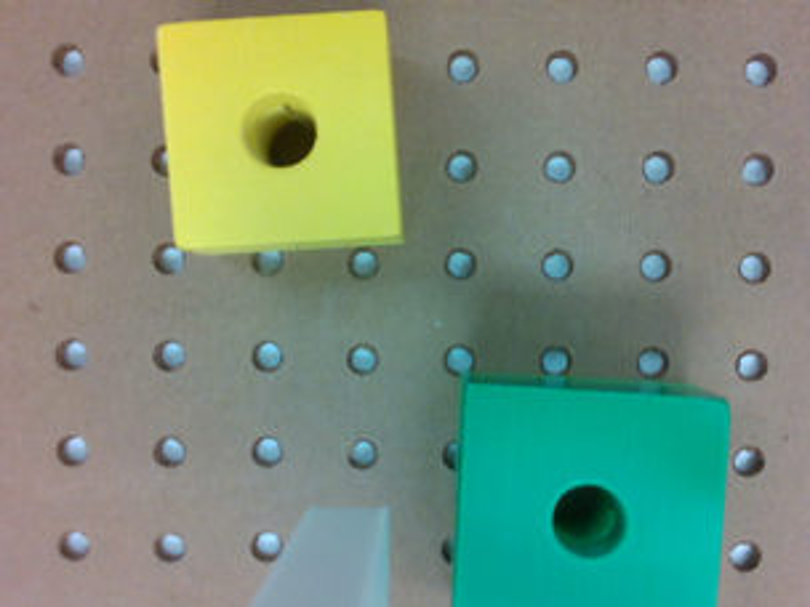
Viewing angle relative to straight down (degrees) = 3 deg
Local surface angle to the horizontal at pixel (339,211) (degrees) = 2 deg
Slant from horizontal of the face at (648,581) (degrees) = 1 deg
